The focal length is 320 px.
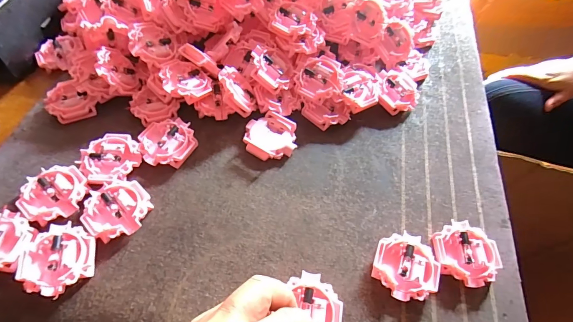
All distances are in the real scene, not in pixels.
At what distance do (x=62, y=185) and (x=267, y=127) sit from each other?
0.634 feet

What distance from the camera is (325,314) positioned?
0.246 m

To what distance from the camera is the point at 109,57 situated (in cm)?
34.4

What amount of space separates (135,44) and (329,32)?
0.216m

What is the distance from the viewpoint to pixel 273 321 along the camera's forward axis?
0.196 metres

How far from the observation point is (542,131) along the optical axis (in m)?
0.691

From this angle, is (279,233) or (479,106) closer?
(279,233)

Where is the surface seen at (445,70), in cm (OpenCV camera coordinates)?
(20.8, -11.9, 42.5)

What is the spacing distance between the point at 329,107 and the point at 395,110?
76 mm

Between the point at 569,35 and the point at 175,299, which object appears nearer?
the point at 175,299

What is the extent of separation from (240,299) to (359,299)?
0.365 feet

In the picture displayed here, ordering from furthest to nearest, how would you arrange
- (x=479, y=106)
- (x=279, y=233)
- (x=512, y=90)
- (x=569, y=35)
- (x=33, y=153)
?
(x=569, y=35), (x=512, y=90), (x=479, y=106), (x=33, y=153), (x=279, y=233)

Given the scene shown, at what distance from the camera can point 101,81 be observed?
0.345m

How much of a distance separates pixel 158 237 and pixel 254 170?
4.16 inches

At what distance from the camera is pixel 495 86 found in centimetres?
63.9

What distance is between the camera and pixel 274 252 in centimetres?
28.1

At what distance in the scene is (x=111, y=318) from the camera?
245 mm

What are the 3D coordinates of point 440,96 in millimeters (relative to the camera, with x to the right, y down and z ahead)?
(188, -79, 398)

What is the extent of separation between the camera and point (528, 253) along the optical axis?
796 millimetres

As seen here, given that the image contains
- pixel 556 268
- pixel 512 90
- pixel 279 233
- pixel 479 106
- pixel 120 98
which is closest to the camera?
pixel 279 233

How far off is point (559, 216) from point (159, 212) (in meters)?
0.857

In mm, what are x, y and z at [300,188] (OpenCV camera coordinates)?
(13, 27, 315)

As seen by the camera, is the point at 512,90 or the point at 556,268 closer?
the point at 512,90
